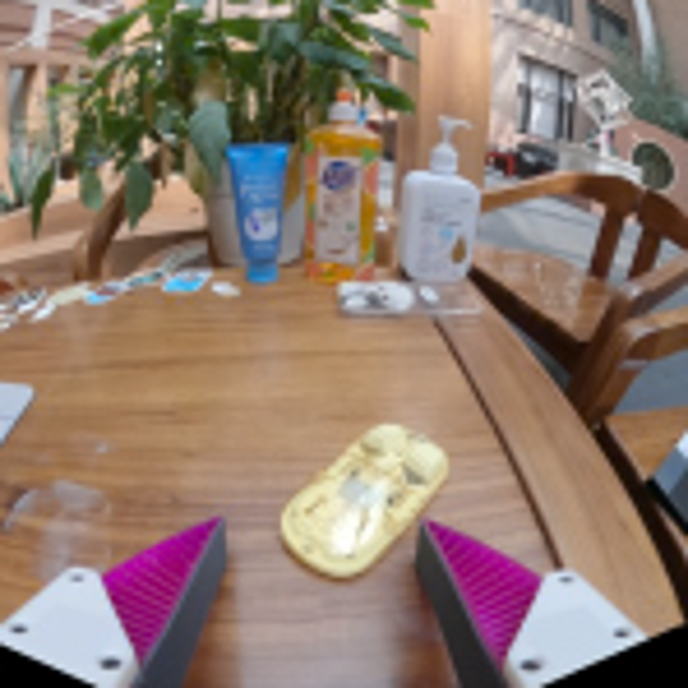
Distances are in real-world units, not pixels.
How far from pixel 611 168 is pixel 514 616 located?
6141 millimetres

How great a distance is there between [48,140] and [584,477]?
6.491 metres

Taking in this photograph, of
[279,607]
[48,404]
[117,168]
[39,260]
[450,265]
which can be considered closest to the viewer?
[279,607]

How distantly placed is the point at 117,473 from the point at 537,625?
0.239m

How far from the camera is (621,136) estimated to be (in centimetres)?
473.1

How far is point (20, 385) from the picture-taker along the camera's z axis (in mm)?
279

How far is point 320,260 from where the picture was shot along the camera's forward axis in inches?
17.73

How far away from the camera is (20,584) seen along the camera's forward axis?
0.133m

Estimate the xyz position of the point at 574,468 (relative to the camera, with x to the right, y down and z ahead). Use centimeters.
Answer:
(16.1, 8.2, 23.6)

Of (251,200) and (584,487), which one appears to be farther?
(251,200)

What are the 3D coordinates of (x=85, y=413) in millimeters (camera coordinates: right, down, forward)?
(-196, 49, 259)

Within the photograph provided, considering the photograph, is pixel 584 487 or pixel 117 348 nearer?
pixel 584 487

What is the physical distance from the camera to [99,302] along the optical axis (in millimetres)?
417

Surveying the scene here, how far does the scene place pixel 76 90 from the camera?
0.675 meters

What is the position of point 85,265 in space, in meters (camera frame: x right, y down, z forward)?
(-0.515, -0.170, 0.683)

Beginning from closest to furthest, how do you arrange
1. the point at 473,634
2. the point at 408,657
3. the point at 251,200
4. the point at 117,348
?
the point at 473,634 < the point at 408,657 < the point at 117,348 < the point at 251,200

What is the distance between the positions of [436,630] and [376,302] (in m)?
0.308

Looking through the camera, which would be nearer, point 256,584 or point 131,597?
point 131,597

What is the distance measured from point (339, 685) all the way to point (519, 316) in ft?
2.974

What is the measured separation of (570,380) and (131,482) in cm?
79.1

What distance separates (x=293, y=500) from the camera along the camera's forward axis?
0.202 m

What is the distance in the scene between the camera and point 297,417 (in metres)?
0.272

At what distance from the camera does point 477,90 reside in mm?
1261
